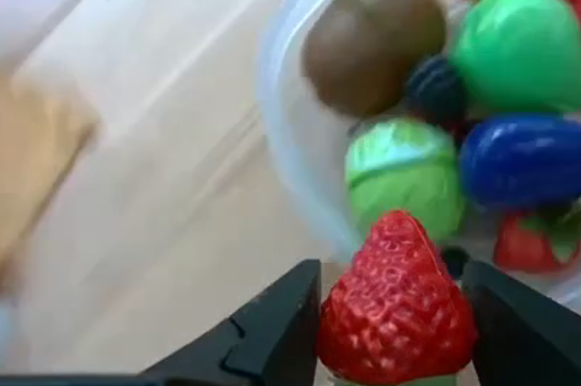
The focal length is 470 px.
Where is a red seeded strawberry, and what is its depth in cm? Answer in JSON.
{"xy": [395, 305], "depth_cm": 8.7}
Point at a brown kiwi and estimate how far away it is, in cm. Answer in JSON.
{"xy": [374, 41], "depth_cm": 19.1}
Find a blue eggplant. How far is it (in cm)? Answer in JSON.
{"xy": [552, 164], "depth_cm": 17.0}
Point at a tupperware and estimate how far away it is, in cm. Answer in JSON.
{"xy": [326, 199], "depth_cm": 23.8}
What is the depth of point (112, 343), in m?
0.256
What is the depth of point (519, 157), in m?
0.169
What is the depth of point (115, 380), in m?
0.034
